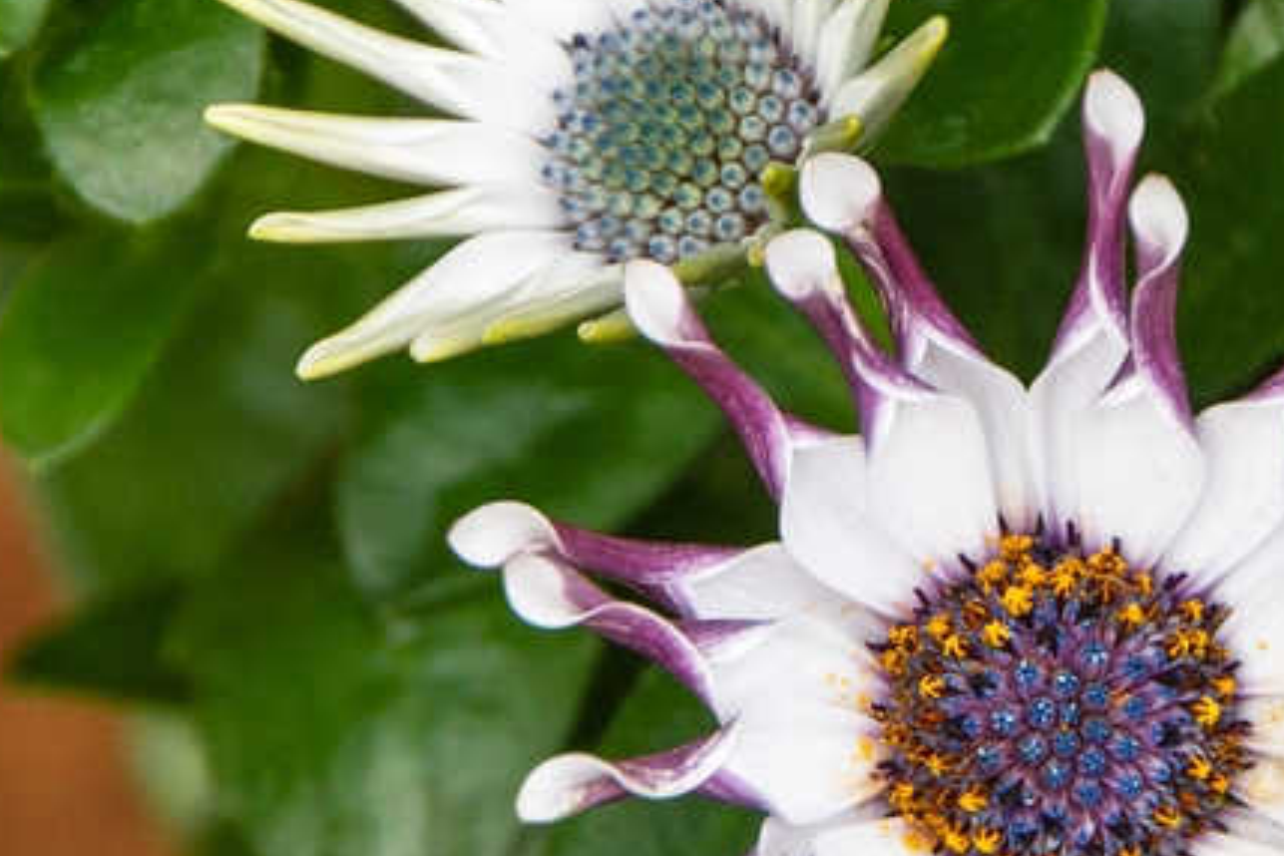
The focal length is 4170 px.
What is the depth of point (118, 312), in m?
0.20
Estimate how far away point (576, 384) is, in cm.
20.4
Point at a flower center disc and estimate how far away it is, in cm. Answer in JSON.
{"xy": [1058, 725], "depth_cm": 18.1}
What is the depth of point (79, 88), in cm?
18.7
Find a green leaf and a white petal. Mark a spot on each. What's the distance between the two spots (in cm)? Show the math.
Green leaf: pixel (369, 719), depth ≈ 21.1 cm
White petal: pixel (399, 61), depth ≈ 18.0 cm
Gap across the image ≈ 3.1 cm
Depth gap = 21.1 − 18.0 = 3.1 cm
Distance = √(gap across the image² + depth gap²) = √(3.1² + 3.1²) = 4.4 cm
